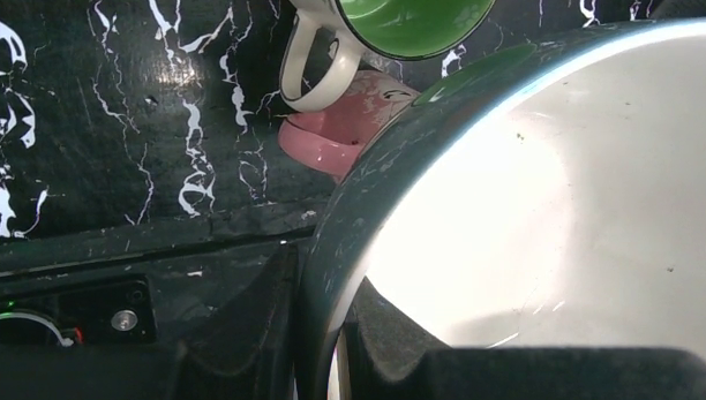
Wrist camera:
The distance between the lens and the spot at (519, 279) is 19 cm.
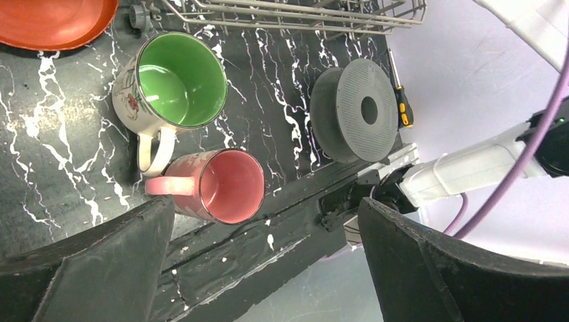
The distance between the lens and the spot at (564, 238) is 66 cm.
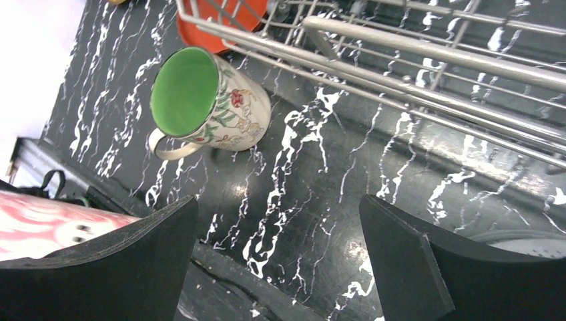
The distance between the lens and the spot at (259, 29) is 40 cm.
